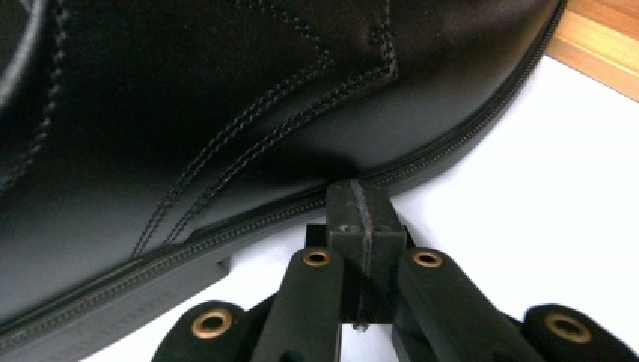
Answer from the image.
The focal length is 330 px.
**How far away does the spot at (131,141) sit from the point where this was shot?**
About 70 mm from the camera.

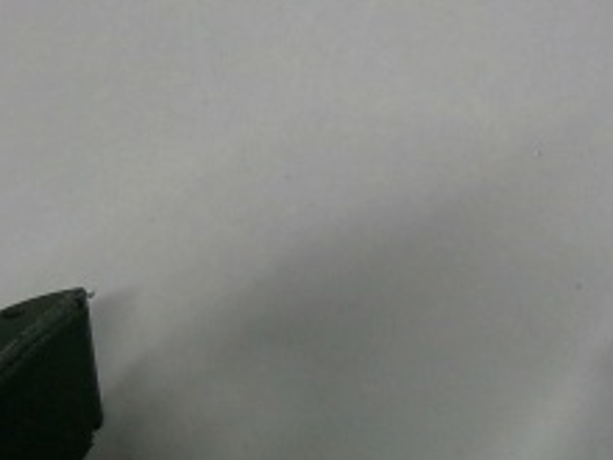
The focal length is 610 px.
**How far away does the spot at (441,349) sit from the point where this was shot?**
About 106 mm from the camera.

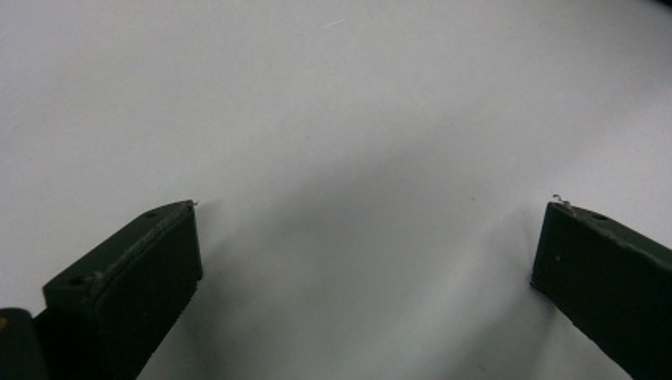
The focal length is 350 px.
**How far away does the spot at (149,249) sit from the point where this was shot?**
About 68 mm from the camera.

